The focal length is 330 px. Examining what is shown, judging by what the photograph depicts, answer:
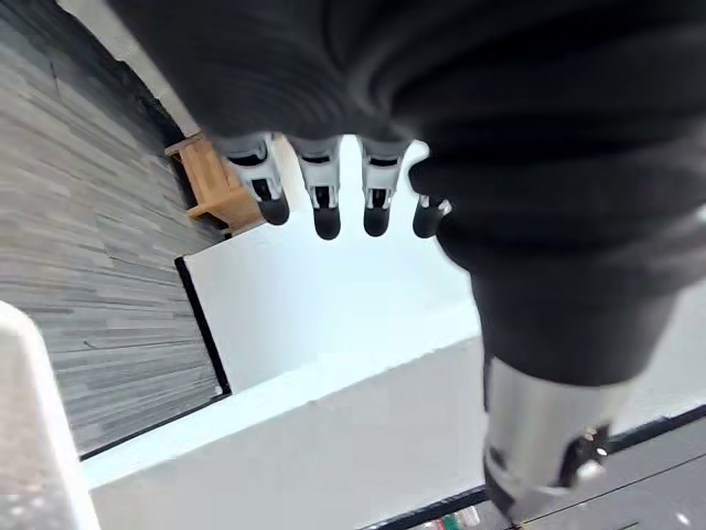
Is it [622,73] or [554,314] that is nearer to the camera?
[622,73]

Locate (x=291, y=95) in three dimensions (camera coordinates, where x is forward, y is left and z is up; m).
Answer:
(0.076, 0.016, 0.041)

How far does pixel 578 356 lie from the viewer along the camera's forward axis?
0.068 m

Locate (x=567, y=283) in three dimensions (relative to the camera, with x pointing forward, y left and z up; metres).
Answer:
(0.061, -0.037, -0.001)

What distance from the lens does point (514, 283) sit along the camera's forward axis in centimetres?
6.6

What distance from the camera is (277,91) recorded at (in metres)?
0.076

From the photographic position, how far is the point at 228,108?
0.082 m

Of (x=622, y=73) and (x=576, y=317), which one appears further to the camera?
(x=576, y=317)

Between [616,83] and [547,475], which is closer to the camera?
[616,83]

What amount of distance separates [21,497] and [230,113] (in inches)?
8.30

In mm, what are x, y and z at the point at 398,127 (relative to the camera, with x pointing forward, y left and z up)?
(68, -7, 30)

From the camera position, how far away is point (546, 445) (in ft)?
0.275

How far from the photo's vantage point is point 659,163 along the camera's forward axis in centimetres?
4.8

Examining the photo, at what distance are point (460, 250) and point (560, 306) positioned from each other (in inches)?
0.87

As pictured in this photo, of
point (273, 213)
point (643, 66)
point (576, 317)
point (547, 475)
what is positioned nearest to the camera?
point (643, 66)

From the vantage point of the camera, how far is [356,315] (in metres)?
1.323

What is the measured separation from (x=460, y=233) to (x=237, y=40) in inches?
2.31

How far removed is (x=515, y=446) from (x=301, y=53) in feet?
0.344

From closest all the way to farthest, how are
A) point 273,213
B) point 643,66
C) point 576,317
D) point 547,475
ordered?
point 643,66, point 576,317, point 547,475, point 273,213

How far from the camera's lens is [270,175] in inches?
5.68

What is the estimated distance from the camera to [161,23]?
0.063 m

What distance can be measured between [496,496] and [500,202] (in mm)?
92
